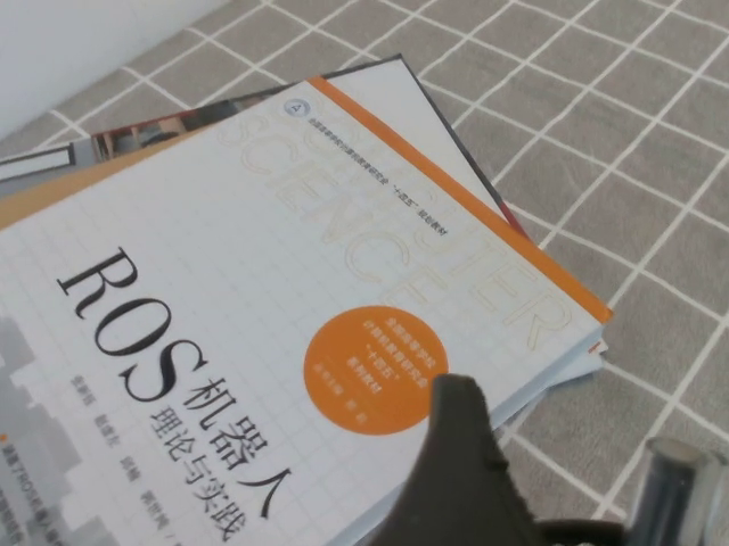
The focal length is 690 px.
[request] I'm trying to figure out if pixel column 54, row 215 or pixel column 671, row 416 is closer to the camera. Which?
[reply] Pixel column 671, row 416.
[request] Depth reading at pixel column 248, row 113? (Unit: cm)
[reply] 33.7 centimetres.
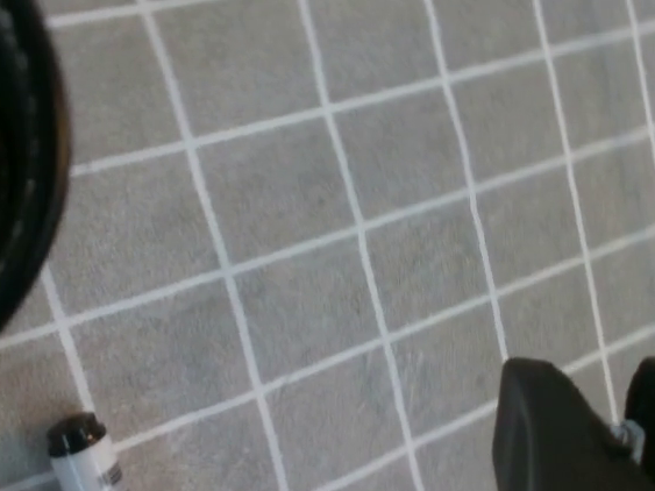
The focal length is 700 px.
[request] I'm trying to figure out if pixel column 391, row 250 or pixel column 646, row 204 is closer to the camera. Which?
[reply] Pixel column 391, row 250.
[request] Depth reading at pixel column 571, row 471? (Unit: cm)
[reply] 7.6 centimetres.
